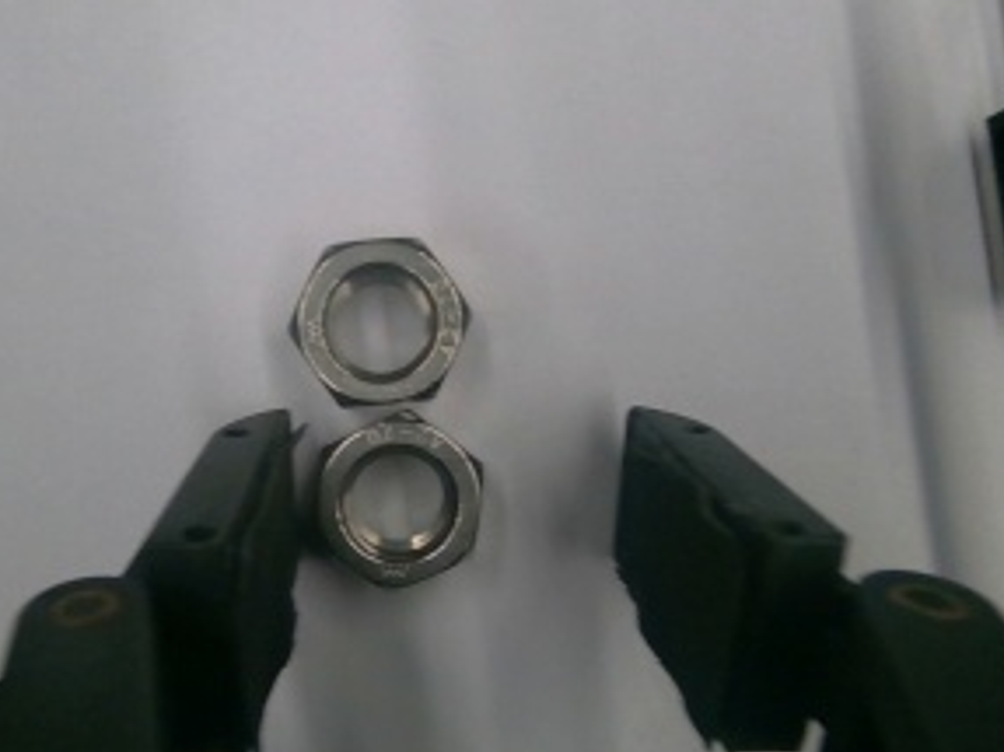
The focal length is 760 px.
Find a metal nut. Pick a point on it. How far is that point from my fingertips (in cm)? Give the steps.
Where the fingertips would meet: pixel (453, 478), depth ≈ 11.2 cm
Metal nut: pixel (393, 561), depth ≈ 9.8 cm
Ahead = object depth - fingertip depth = 9.8 - 11.2 = -1.4 cm
Right of the fingertips ≈ -0.9 cm
Down from the fingertips ≈ 1.0 cm
Total distance = √(ahead² + right² + down²) = √((-1.4)² + (-0.9)² + 1.0²) = 1.9 cm
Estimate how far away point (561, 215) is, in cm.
10.8
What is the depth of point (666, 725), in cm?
11.1
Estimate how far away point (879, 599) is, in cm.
6.1
